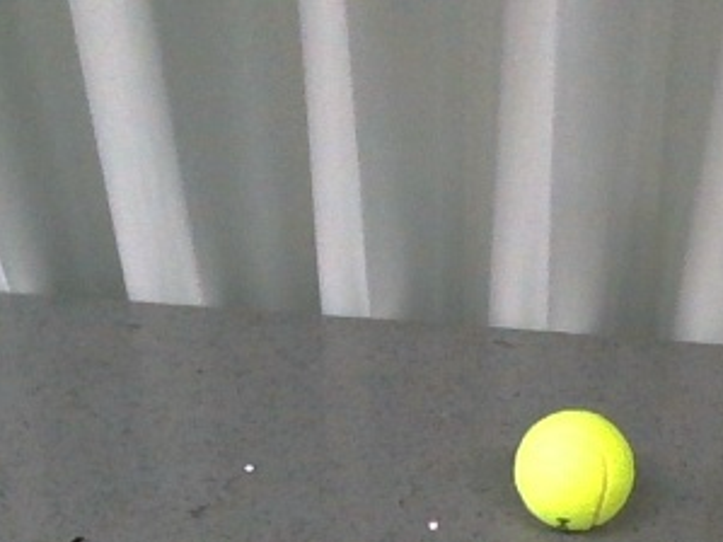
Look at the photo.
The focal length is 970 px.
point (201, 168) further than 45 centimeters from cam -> yep
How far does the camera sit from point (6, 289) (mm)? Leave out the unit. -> 834
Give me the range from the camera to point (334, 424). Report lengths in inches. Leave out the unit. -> 24.9
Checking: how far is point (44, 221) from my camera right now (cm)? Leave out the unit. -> 83.4
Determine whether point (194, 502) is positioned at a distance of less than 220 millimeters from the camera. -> nope
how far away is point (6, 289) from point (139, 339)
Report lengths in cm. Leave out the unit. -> 15.5
